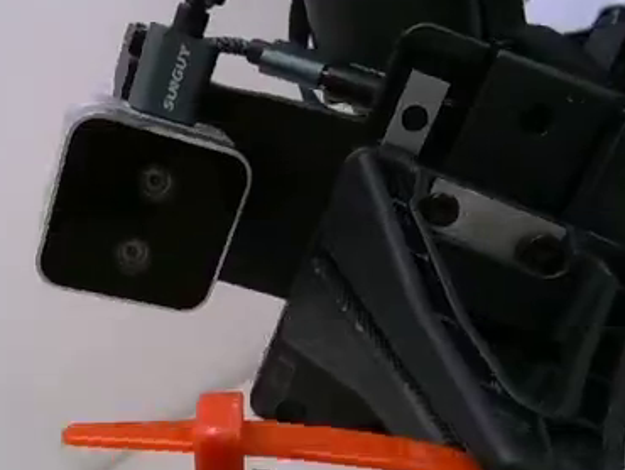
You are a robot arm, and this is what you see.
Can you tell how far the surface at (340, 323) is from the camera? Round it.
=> Roughly 0.13 metres.
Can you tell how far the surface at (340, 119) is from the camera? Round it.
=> Roughly 0.17 metres.
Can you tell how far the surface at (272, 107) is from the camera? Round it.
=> Roughly 0.17 metres.
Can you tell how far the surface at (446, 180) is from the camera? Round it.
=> Roughly 0.14 metres.
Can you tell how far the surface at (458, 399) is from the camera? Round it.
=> Roughly 0.09 metres.
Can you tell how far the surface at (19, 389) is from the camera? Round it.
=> Roughly 0.87 metres.
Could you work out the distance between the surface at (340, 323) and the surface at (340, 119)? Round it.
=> That's roughly 0.06 metres.
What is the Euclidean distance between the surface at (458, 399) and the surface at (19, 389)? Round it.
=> approx 0.91 metres
